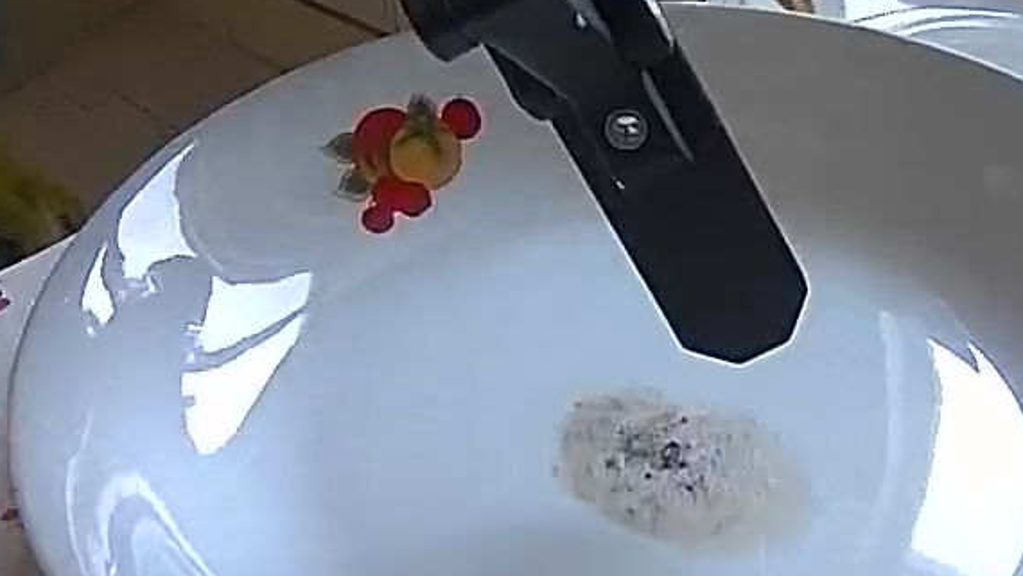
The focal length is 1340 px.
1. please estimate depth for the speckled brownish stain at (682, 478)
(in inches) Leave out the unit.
6.9
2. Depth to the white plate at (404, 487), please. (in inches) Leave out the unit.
6.8
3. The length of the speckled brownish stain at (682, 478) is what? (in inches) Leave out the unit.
1.3
